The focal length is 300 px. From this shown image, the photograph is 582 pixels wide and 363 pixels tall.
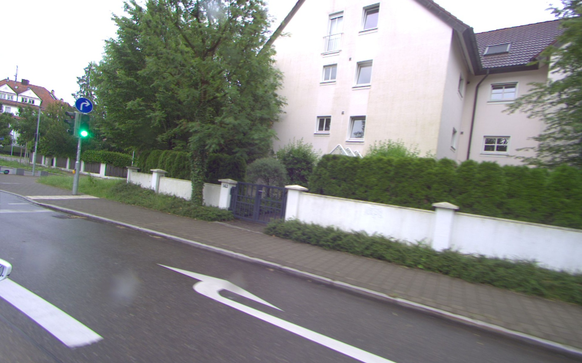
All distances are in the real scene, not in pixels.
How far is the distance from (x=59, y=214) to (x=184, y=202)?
12.0ft

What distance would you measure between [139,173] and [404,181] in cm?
1121

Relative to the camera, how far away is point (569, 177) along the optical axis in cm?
614

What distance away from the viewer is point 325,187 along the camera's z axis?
8.65 meters

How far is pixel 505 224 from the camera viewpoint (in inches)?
248

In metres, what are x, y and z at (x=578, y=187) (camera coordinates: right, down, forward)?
(5.78, -0.04, 6.04)

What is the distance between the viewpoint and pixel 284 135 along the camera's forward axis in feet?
57.9

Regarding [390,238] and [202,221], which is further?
[202,221]

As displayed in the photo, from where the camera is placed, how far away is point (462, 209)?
695 centimetres

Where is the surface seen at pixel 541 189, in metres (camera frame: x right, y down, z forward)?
(5.33, 0.00, 6.40)

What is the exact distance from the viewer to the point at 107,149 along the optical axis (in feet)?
109

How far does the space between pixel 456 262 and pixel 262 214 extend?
6.91 metres

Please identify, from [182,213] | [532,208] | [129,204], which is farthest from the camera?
[129,204]

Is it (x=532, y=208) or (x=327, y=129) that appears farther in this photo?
(x=327, y=129)

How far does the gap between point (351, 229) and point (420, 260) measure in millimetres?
1974

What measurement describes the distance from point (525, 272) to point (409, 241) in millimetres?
2261

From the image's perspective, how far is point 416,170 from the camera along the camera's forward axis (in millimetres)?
7505

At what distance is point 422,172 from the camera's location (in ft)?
24.6

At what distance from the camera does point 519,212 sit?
21.2ft

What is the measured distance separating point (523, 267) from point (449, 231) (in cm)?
144

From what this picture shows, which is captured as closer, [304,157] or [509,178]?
[509,178]

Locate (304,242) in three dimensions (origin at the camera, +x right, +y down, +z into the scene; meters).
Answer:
(0.30, 1.27, 7.53)

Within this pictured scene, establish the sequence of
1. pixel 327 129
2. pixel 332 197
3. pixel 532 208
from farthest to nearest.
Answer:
1. pixel 327 129
2. pixel 332 197
3. pixel 532 208
